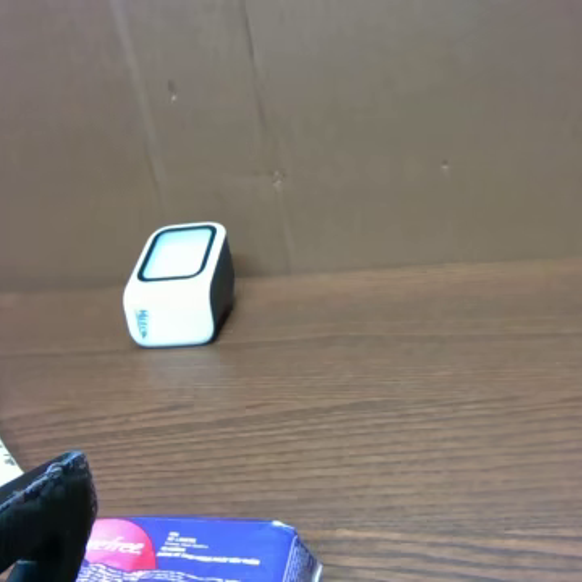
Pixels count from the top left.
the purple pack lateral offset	0.09 m to the left
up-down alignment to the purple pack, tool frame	0.13 m down
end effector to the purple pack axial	0.09 m
